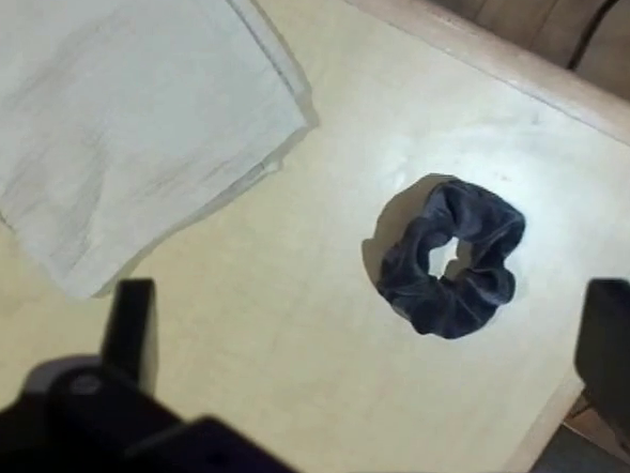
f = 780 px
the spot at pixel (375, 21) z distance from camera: 19 inches
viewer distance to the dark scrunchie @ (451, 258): 20 inches
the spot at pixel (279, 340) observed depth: 21 inches
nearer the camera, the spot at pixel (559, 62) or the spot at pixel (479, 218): the spot at pixel (479, 218)
